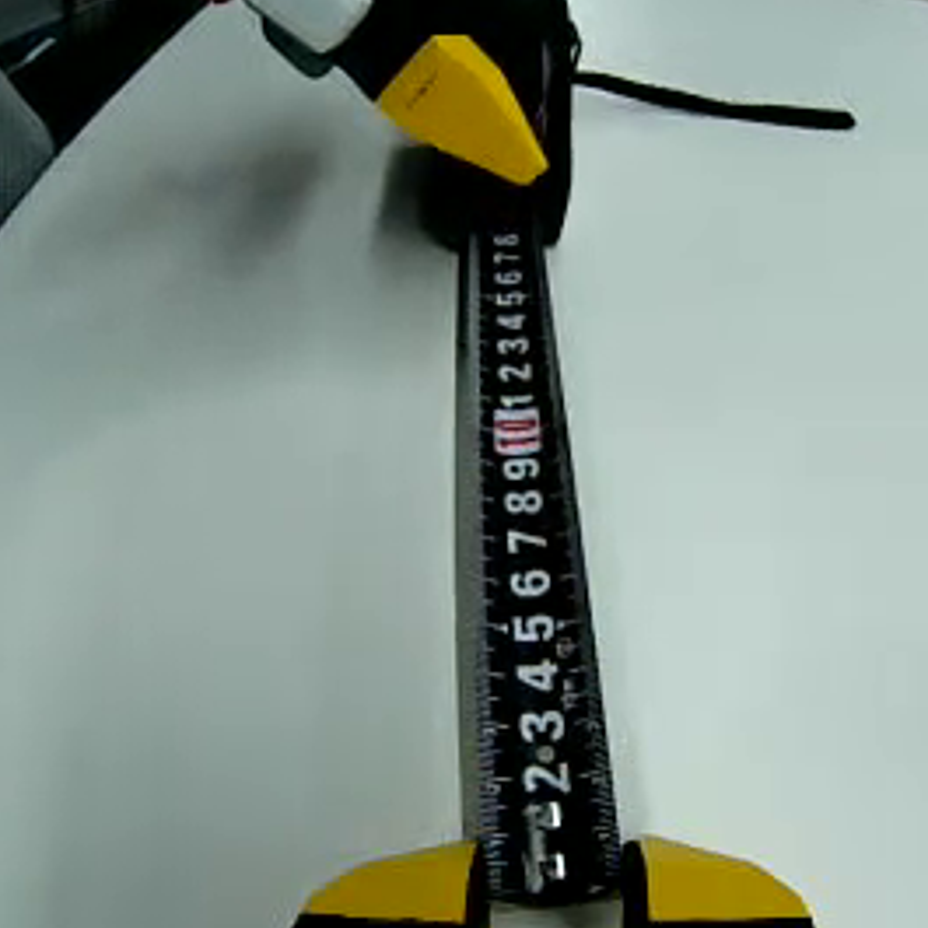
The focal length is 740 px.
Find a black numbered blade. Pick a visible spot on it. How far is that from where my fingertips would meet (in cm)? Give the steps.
Where the fingertips would meet: at (582, 819), depth ~ 12.5 cm
Black numbered blade: at (544, 821), depth ~ 11.2 cm
Ahead = object depth - fingertip depth = 11.2 - 12.5 = -1.3 cm
Right of the fingertips ~ -0.7 cm
Down from the fingertips ~ -0.7 cm
Distance = sqrt(ahead**2 + right**2 + down**2) = sqrt((-1.3)**2 + (-0.7)**2 + (-0.7)**2) = 1.6 cm
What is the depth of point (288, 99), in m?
0.33
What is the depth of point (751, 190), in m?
0.27
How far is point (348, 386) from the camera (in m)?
0.20
